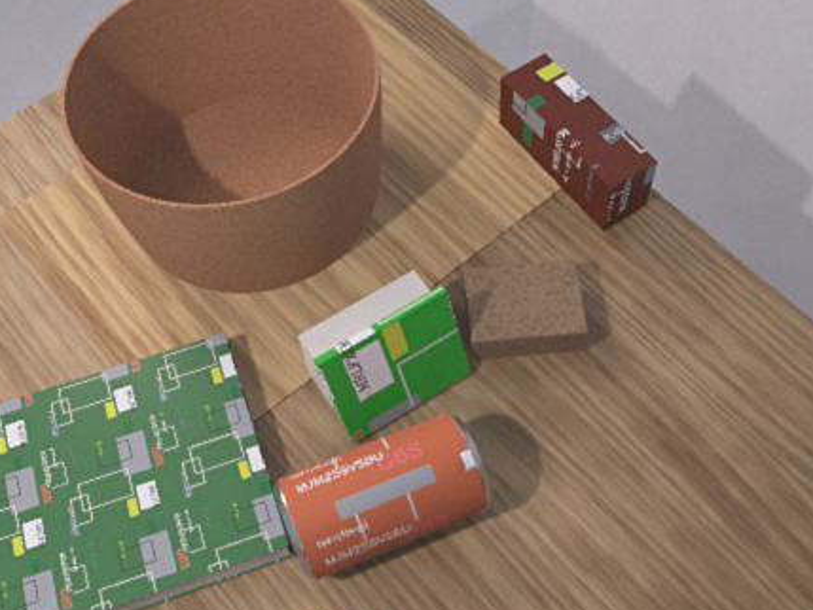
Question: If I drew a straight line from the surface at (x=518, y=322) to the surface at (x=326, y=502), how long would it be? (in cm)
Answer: 19.0 cm

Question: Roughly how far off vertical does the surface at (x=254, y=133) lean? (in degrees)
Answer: 90 deg

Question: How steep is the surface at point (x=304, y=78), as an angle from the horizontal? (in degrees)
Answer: 82 deg

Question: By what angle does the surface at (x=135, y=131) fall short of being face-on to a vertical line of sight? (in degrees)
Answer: 82 deg

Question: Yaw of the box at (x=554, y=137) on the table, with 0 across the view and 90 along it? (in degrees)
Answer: 56 deg

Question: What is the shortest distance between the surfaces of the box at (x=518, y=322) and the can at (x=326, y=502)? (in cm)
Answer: 6.2 cm

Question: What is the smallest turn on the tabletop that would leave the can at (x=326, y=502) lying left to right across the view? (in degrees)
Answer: 22 deg

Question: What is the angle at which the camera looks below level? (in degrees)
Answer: 58 deg

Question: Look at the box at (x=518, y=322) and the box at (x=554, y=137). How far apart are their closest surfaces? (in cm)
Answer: 4.8 cm

